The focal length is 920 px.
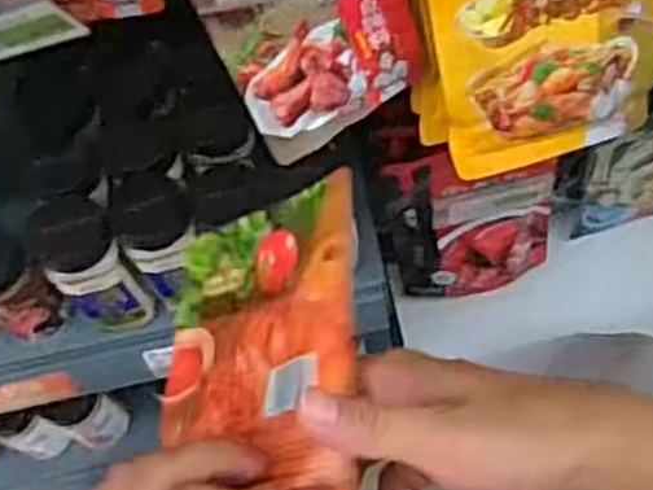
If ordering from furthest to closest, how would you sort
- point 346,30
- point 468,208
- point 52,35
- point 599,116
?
point 468,208 → point 599,116 → point 346,30 → point 52,35

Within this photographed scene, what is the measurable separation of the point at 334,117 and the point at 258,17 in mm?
108

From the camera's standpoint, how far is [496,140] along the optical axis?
0.651 metres

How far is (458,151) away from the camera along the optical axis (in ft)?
2.164

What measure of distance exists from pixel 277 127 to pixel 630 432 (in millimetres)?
351

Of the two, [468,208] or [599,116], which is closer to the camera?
[599,116]

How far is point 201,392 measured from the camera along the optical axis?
44.2 cm

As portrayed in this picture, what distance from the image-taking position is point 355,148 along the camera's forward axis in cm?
78.1

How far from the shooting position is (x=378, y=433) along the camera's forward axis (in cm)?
33.3

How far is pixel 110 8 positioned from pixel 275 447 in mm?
409

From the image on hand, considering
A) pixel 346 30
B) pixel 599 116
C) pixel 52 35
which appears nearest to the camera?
pixel 52 35

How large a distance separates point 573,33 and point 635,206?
0.390 m

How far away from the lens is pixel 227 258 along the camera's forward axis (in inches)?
18.72

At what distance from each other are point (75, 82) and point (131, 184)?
0.281 feet

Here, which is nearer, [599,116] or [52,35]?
[52,35]

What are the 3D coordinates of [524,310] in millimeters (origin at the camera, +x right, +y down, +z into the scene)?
(269, 89, 1229)

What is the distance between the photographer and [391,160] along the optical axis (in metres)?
0.807

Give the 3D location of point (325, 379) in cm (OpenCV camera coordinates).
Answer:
(0.1, 5.7, 39.2)

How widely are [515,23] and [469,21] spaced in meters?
0.032

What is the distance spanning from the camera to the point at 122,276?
705mm

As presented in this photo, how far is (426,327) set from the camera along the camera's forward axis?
1260 mm

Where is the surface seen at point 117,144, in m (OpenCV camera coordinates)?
(-0.156, -0.076, 0.717)
